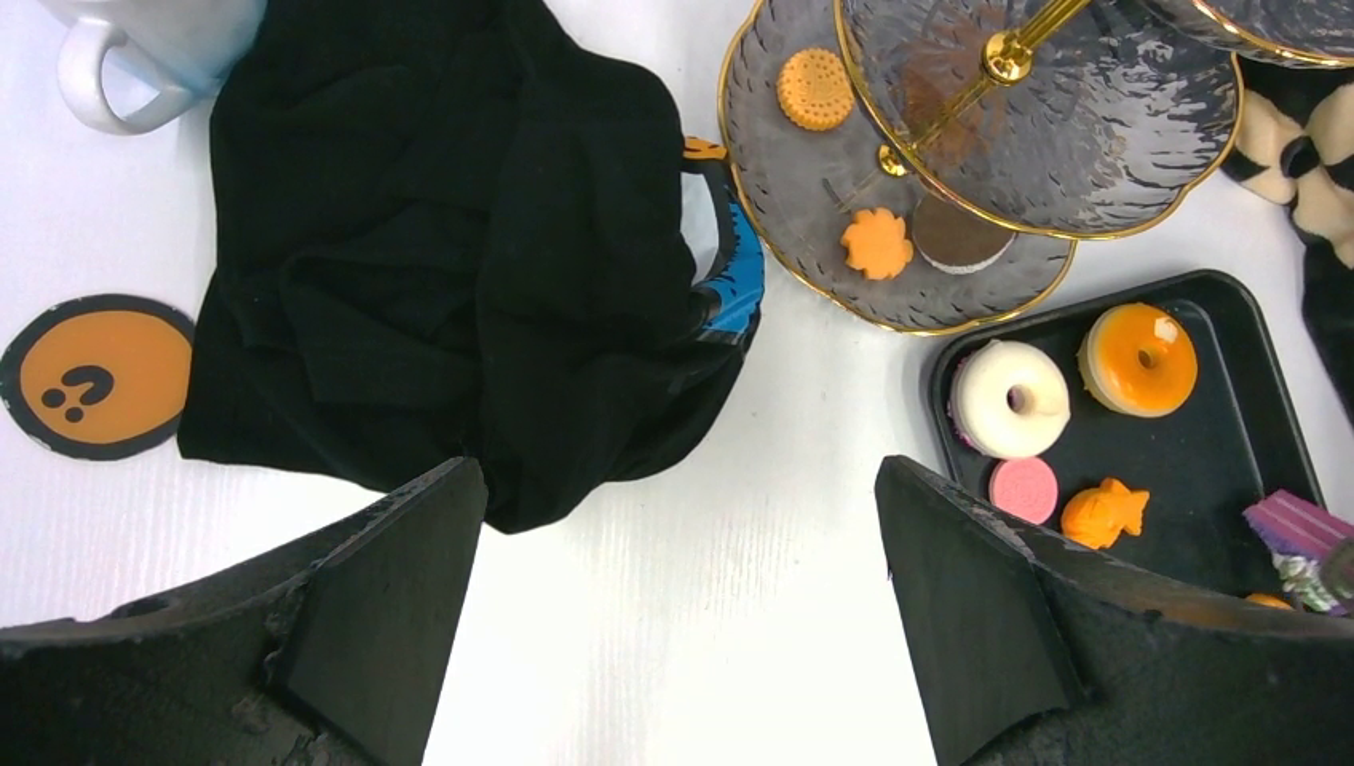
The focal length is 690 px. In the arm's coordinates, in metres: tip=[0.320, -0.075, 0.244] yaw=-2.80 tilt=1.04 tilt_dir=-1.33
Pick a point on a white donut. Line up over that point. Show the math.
White donut: pixel (1008, 394)
Going straight down, the gripper lands at: (615, 481)
Error right in the picture ≈ 0.232 m
Error up in the picture ≈ 0.049 m
Picture right, in the arm's axes = (cos(yaw), sin(yaw)) = (cos(-2.80), sin(-2.80)) = (-0.942, -0.335)
Picture up, in the arm's axes = (-sin(yaw), cos(yaw)) = (0.335, -0.942)
Move = error right · picture right + error up · picture up = 0.232 · (-0.942, -0.335) + 0.049 · (0.335, -0.942) = (-0.202, -0.124) m
Target = tip + move = (0.320, -0.075) + (-0.202, -0.124) = (0.118, -0.199) m
Length of the move = √((-0.202)² + (-0.124)²) = 0.237 m
Lined up already (within 0.02 m)? 0.237 ≥ 0.02, so no
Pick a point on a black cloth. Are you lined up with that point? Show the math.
Black cloth: pixel (454, 311)
Going straight down, the gripper lands at: (615, 481)
Error right in the picture ≈ -0.079 m
Error up in the picture ≈ 0.080 m
Picture right, in the arm's axes = (cos(yaw), sin(yaw)) = (cos(-2.80), sin(-2.80)) = (-0.942, -0.335)
Picture up, in the arm's axes = (-sin(yaw), cos(yaw)) = (0.335, -0.942)
Move = error right · picture right + error up · picture up = -0.079 · (-0.942, -0.335) + 0.080 · (0.335, -0.942) = (0.101, -0.049) m
Target = tip + move = (0.320, -0.075) + (0.101, -0.049) = (0.421, -0.124) m
Length of the move = √(0.101² + (-0.049)²) = 0.112 m
Lined up (within 0.02 m)? 0.112 ≥ 0.02, so no
